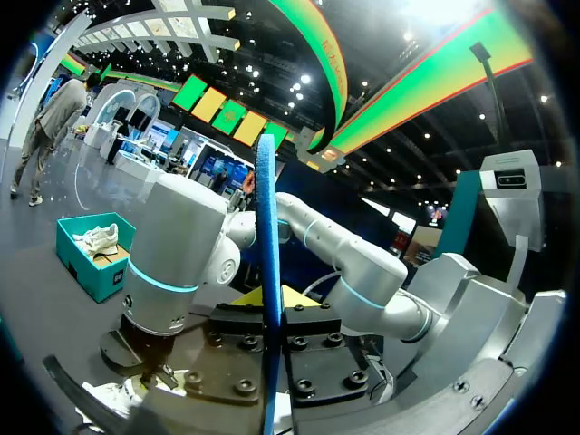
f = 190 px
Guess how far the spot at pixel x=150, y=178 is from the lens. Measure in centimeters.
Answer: It's roughly 439.5 centimeters from the lens.
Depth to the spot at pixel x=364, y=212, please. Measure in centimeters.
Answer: Around 231.8 centimeters.
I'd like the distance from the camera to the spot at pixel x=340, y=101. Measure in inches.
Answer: About 183.6 inches.
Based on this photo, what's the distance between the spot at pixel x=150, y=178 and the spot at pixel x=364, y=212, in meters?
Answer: About 5.259 meters apart.
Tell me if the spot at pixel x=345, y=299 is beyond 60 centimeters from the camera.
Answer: Nope
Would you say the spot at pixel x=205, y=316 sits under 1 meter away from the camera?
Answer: Yep
